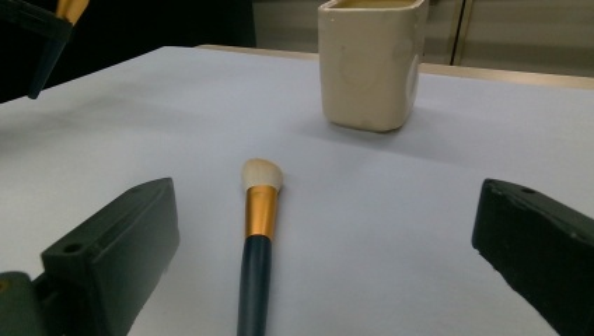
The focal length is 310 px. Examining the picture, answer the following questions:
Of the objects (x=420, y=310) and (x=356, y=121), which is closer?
(x=420, y=310)

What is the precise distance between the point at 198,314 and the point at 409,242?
0.421 feet

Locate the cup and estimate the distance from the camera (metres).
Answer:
[371,63], 0.248 metres

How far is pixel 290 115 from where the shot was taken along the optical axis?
33.7cm

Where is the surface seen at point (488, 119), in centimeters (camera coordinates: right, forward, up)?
(18.5, 29.1, 4.6)

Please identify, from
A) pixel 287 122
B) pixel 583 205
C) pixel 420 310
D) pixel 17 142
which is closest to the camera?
pixel 420 310

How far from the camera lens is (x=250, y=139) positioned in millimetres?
305

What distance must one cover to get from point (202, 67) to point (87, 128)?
0.690 feet

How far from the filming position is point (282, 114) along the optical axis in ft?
1.120

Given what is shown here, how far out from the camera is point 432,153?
0.257 metres

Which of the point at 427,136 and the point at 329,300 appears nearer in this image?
the point at 329,300

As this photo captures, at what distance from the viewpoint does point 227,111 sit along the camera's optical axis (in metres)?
0.361

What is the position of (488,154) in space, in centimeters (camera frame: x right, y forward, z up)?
(15.7, 24.7, 1.0)

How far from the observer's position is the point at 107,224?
6.3 centimetres

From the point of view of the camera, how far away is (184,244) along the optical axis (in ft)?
0.664

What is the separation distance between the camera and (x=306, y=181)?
0.797 ft

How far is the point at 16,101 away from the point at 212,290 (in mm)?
518

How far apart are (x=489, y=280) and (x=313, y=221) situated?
10.5 centimetres
